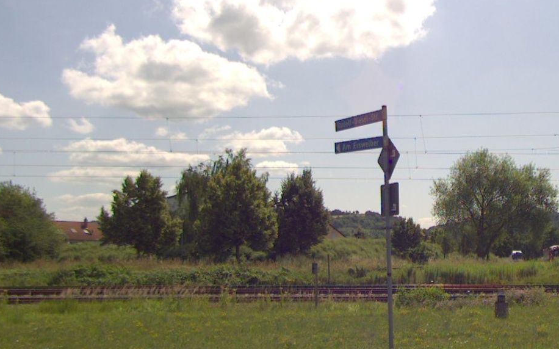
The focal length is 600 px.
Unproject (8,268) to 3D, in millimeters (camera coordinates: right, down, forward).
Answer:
(-16629, 5793, 40439)

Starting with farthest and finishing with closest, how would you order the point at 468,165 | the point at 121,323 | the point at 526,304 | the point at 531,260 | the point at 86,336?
the point at 468,165 → the point at 531,260 → the point at 526,304 → the point at 121,323 → the point at 86,336

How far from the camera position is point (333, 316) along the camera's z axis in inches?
656

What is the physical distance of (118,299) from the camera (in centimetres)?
2237

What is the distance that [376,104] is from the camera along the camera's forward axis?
807 cm

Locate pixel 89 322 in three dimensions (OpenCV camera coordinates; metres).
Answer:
(-4.76, 3.64, 15.98)

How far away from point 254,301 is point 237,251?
27.4 metres

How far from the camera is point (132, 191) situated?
51378 millimetres

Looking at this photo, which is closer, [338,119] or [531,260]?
[338,119]

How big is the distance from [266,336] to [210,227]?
3741 cm

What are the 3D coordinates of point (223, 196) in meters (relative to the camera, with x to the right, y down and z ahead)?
(-4.52, 1.79, 51.48)

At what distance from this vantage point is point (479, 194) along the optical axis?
62.2 metres

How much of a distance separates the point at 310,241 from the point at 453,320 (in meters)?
47.7

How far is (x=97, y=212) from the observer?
166ft

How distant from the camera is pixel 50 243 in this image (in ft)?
178

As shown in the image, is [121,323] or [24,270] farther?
[24,270]

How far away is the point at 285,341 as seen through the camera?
11094 mm

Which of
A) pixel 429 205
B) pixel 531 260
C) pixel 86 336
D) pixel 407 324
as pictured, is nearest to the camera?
pixel 86 336

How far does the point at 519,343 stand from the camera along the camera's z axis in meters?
8.64

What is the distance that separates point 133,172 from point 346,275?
2209cm

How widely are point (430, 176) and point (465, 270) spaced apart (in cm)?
2535

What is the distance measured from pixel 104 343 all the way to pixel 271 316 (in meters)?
6.55

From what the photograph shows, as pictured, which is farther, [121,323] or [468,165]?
[468,165]
